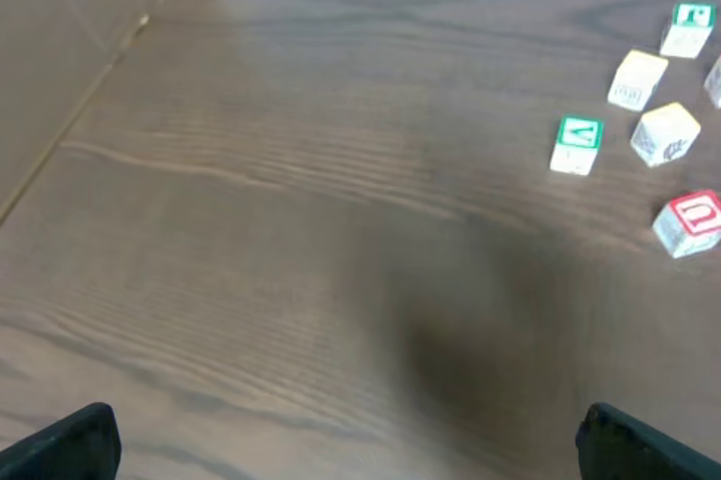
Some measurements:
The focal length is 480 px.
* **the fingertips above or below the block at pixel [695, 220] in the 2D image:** below
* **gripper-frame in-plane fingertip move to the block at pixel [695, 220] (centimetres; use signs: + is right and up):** +23.4, -4.1
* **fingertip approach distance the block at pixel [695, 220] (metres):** 0.225
